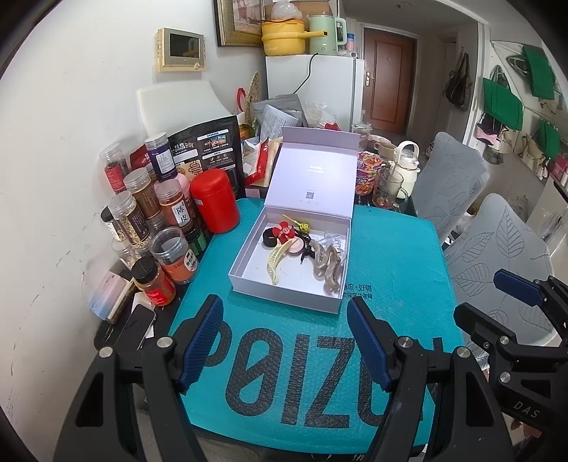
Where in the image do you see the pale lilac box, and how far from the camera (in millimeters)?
(284, 295), 402 millimeters

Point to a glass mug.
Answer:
(386, 188)

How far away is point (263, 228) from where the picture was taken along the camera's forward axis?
1.853 ft

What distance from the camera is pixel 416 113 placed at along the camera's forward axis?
104.47 inches

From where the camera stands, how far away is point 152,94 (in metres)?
0.421

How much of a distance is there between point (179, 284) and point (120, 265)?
18.6cm

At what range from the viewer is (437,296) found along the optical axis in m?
0.395

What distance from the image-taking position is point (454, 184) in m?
0.642

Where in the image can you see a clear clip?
[333, 238]

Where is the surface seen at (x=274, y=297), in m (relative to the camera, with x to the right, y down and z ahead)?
(-0.017, 0.112, 0.418)

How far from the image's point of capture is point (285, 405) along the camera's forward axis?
0.283 m

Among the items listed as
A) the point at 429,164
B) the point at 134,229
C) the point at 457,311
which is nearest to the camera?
the point at 457,311

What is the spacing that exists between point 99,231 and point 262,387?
1.596 feet

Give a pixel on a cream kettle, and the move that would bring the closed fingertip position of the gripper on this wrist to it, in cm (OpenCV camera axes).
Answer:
(405, 166), offset (38.1, -26.3, 44.4)

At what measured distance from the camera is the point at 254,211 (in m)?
0.619

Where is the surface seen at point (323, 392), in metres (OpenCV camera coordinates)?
(0.069, 0.256, 0.296)

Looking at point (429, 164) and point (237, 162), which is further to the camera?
point (429, 164)

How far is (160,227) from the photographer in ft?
1.475

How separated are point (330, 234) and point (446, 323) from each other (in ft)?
1.184

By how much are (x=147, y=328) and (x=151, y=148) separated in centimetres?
40.6

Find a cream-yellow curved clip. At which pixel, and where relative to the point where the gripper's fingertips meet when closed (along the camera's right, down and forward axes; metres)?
[273,261], offset (-0.021, 0.013, 0.358)

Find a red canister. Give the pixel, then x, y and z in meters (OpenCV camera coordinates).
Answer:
(212, 200), at (-0.168, -0.095, 0.498)
